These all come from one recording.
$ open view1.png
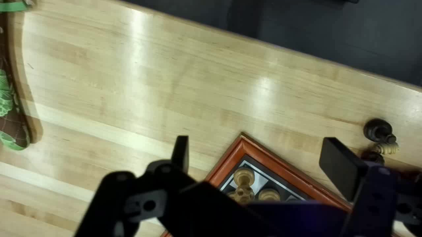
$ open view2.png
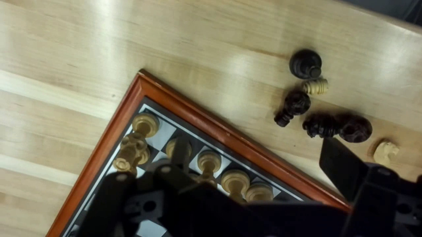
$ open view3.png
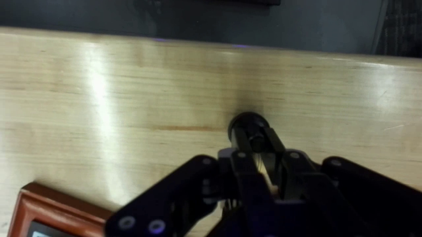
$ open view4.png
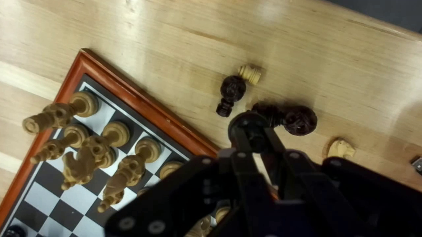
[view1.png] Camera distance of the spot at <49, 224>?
46.7 centimeters.
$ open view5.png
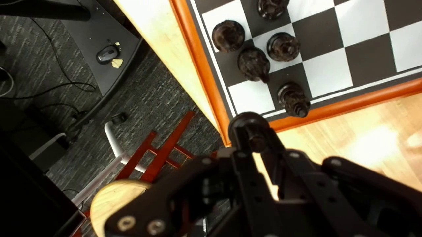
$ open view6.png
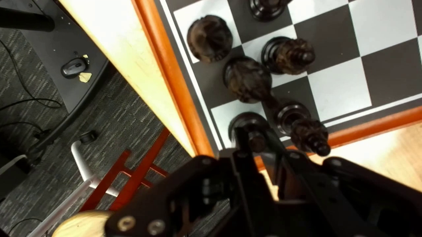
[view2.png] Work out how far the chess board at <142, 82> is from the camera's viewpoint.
26.7 centimeters.
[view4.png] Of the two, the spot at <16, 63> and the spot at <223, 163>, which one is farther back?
The spot at <16, 63>.
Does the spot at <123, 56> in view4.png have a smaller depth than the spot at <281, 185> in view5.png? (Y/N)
N.
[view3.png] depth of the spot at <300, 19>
112.8 centimeters.
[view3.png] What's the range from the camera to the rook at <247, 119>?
17.4 centimeters.
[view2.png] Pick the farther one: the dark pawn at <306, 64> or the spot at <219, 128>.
The spot at <219, 128>.
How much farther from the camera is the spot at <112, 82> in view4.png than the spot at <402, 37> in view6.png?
9.6 centimeters.
